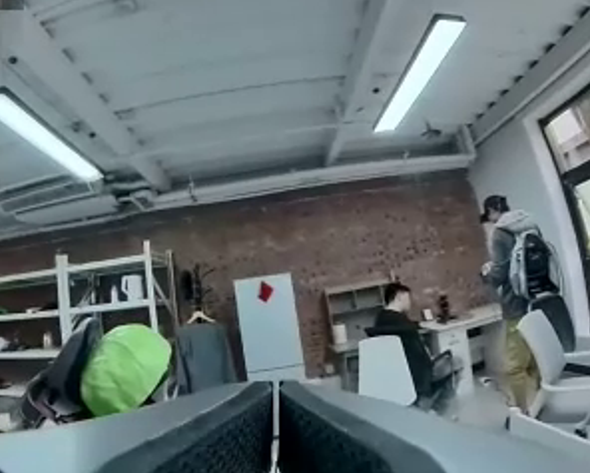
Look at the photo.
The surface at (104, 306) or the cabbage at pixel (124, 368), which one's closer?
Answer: the cabbage at pixel (124, 368)
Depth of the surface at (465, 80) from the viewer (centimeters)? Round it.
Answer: 243 centimeters
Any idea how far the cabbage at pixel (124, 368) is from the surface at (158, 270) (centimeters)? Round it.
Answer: 331 centimeters
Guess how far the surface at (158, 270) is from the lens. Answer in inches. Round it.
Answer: 127 inches
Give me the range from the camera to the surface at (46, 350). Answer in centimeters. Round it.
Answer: 249 centimeters
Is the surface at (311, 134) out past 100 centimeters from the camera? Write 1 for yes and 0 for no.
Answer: 1
